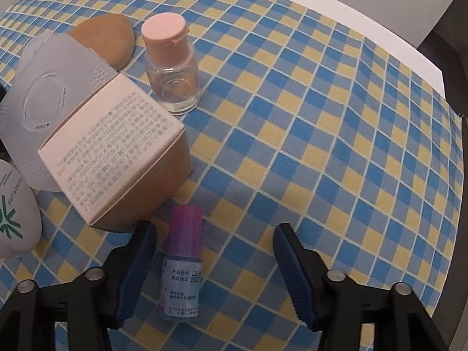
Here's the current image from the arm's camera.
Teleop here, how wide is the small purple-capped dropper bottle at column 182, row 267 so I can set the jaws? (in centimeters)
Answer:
1.8 cm
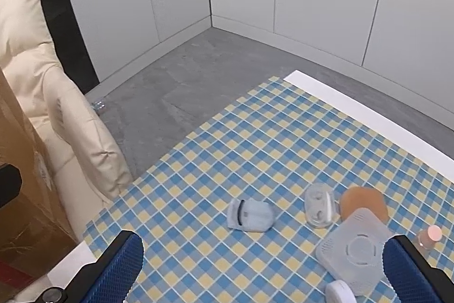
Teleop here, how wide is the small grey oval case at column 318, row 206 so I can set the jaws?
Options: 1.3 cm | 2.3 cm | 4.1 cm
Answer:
4.1 cm
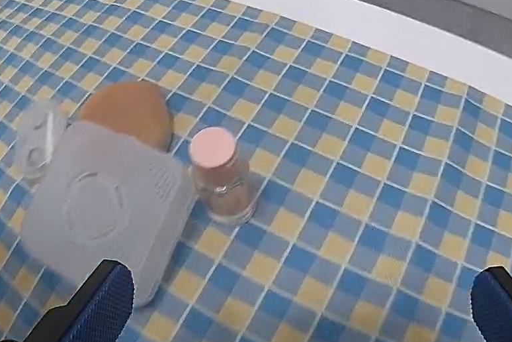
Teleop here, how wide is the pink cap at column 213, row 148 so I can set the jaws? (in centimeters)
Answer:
2.1 cm
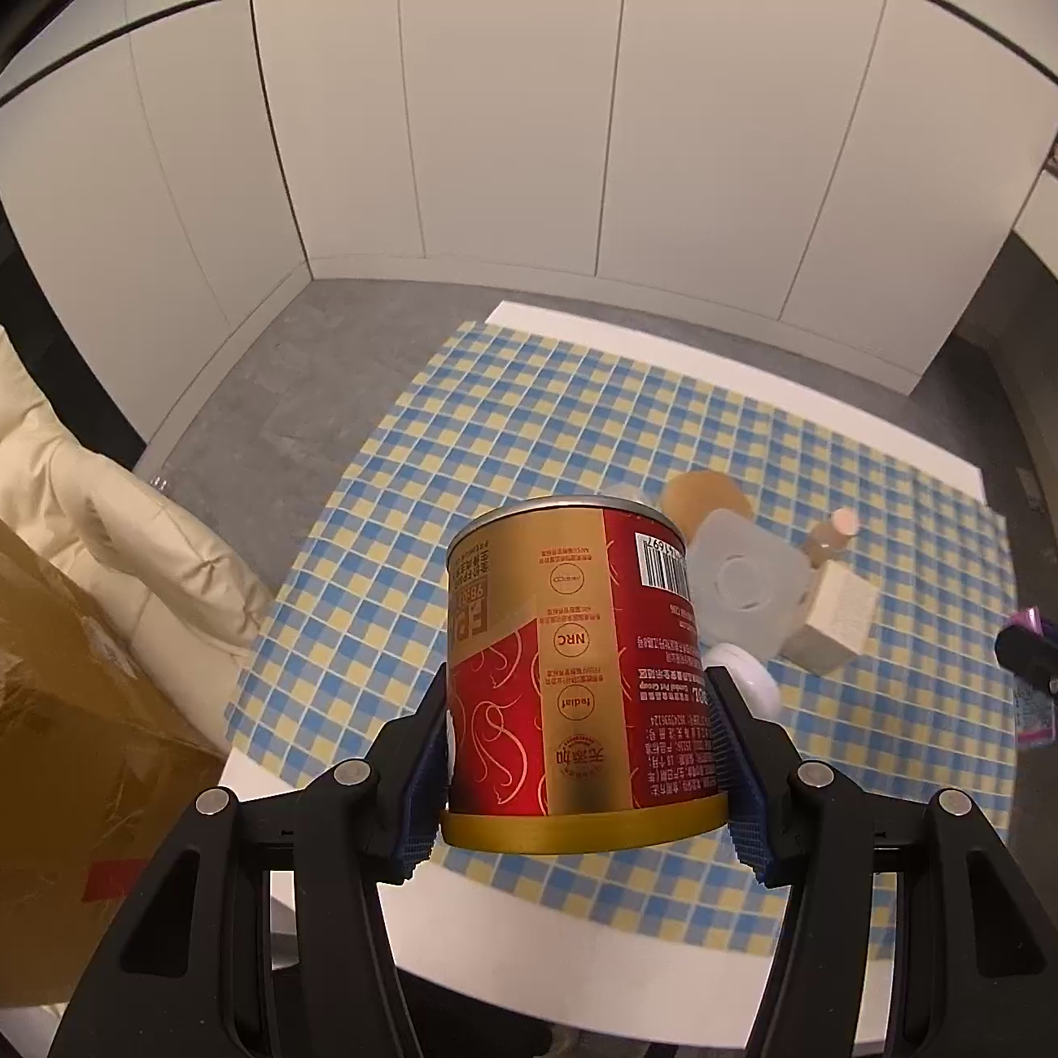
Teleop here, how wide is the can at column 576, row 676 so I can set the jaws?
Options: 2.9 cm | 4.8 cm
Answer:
4.8 cm
